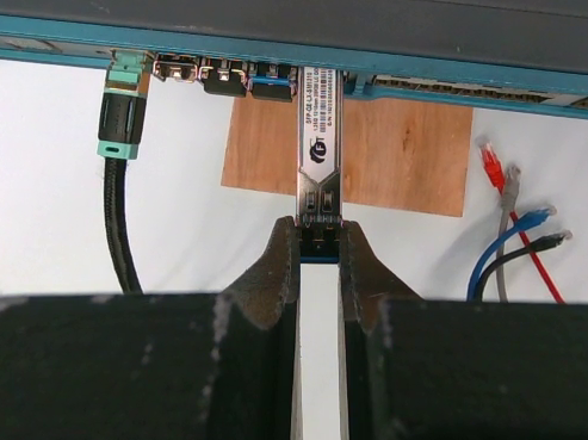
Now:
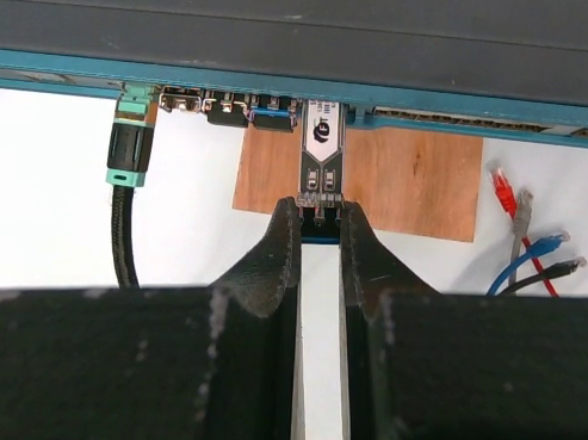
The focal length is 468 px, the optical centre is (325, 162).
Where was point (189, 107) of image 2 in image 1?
[184, 76]
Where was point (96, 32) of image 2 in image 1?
out of view
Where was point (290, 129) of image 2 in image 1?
[289, 98]
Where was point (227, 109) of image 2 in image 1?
[224, 77]
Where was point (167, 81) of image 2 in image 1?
[162, 48]
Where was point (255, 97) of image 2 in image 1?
[254, 64]
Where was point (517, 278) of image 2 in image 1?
[504, 251]
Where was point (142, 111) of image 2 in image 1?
[134, 80]
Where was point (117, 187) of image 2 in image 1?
[109, 160]
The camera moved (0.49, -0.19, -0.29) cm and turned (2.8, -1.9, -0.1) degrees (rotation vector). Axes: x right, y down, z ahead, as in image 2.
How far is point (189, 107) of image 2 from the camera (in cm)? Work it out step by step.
Same point in image 1: (184, 76)
Lens distortion: small
Corrected for the turn = (184, 76) rotated by (-2.8, 1.9, 0.1) degrees = (202, 100)
Parallax in x = 202 − 189 = 13 px
Pixels from centre = 202 − 325 = -123 px
Depth = (focal length × move right − pixels from centre × move ahead) ÷ parallax = (468 × 0.49 − (-123) × (-0.29)) ÷ 13 = (229.32 − 35.67) ÷ 13 = 193.65 ÷ 13 = 14.9 cm
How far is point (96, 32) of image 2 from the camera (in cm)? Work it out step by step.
Same point in image 1: out of view, so can't triangulate
Estimated depth ≈ 13.6 cm
